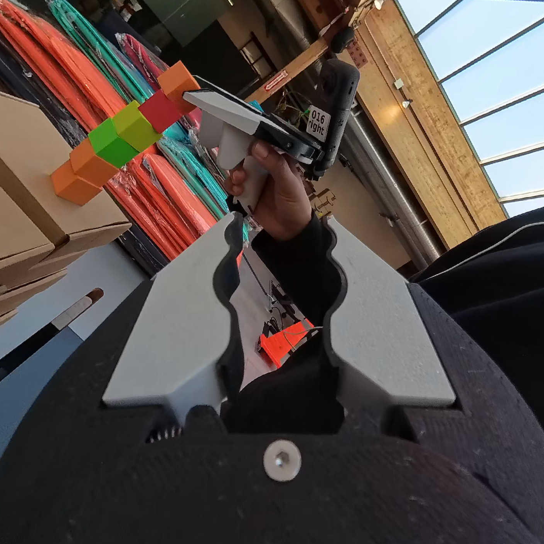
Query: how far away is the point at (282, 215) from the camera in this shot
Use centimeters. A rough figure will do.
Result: Around 36 cm.
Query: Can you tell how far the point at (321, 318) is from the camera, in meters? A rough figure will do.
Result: 0.44 m, roughly.
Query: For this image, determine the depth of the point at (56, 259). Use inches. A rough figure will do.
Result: Around 11 in.
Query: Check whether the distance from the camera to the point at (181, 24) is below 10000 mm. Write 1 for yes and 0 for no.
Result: 1
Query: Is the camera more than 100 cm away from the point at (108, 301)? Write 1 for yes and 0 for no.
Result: 0
